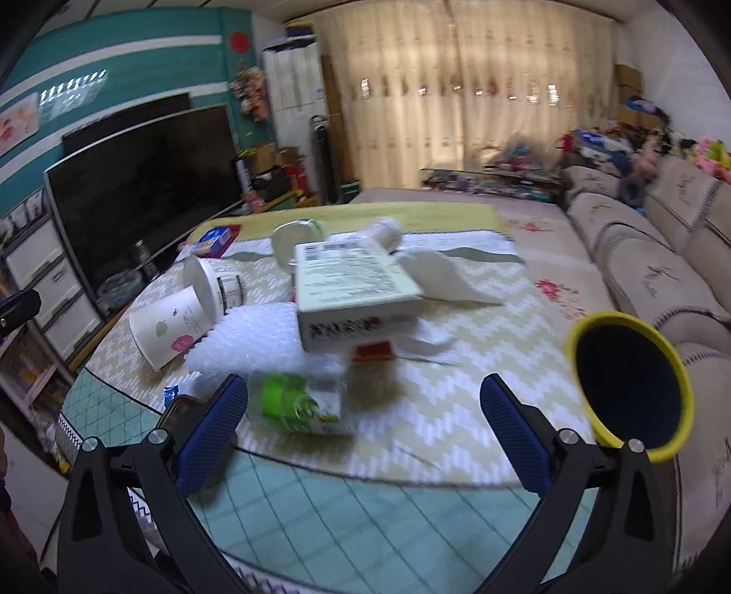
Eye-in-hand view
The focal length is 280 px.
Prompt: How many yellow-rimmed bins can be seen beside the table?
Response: There is one yellow-rimmed bin.

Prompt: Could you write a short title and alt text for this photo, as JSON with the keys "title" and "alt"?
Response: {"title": "Cluttered Living Room Table", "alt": "A gripper's two open fingers in front of a table scattered with paper cups, a box and packaging, with a sofa, a television and closed curtains in the room around it."}

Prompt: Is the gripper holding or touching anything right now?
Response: Nothing seems to be held

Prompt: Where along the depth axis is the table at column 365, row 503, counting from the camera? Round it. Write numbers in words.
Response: Six inches

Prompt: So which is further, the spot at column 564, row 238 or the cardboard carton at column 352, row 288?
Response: The spot at column 564, row 238

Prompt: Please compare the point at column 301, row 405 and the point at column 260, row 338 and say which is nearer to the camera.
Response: The point at column 301, row 405

